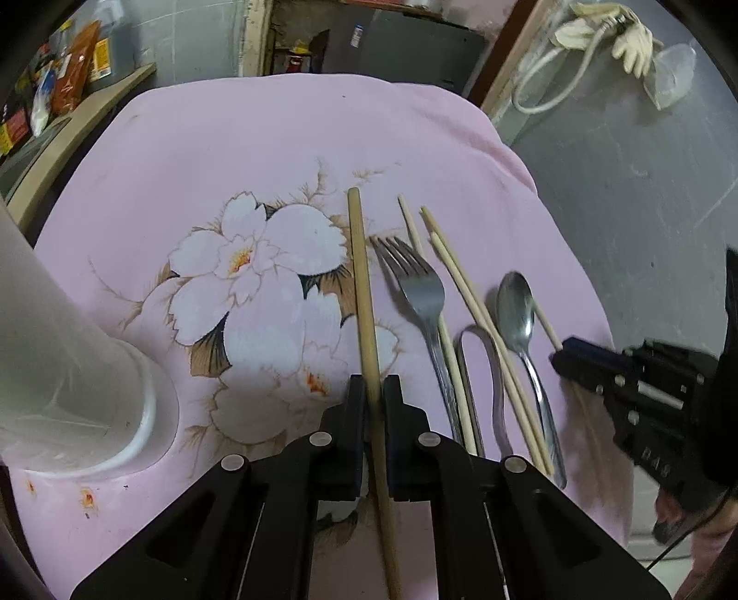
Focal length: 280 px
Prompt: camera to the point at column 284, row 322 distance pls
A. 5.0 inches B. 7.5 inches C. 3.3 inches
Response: A. 5.0 inches

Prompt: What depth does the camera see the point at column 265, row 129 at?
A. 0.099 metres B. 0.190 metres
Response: B. 0.190 metres

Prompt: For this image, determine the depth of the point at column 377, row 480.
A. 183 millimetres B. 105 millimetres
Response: B. 105 millimetres

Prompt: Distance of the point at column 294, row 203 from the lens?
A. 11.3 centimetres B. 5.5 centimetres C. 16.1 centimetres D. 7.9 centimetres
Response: C. 16.1 centimetres

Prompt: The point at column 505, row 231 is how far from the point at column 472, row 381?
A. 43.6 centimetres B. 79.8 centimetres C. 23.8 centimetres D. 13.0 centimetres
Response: D. 13.0 centimetres

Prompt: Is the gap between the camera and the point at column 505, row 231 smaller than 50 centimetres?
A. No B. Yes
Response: B. Yes

